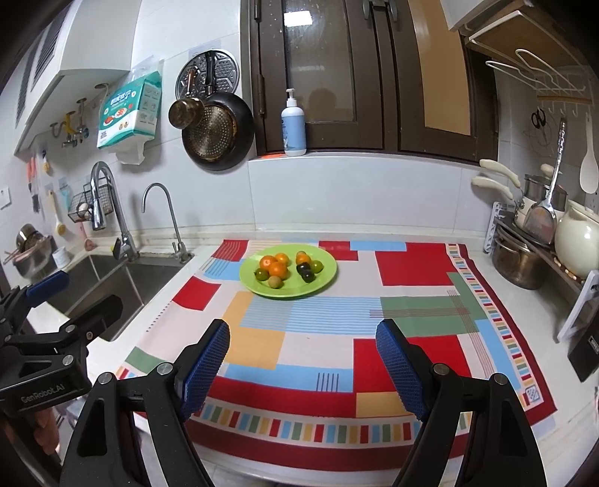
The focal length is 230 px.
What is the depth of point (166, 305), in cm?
41.2
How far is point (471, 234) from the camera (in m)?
0.558
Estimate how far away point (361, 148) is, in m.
0.572
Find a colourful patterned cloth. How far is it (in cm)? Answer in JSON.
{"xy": [302, 393], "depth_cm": 26.8}
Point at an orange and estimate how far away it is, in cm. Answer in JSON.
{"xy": [265, 262], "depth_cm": 51.0}
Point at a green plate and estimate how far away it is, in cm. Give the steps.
Pixel: (294, 286)
Endpoints: (239, 273), (336, 268)
Apparent size = sqrt((336 - 239)**2 + (273 - 268)**2) = 97 px
Real size ~ 21.7 cm
Depth = focal length * real size / apparent size = 230 * 21.7 / 97 = 51.5 cm
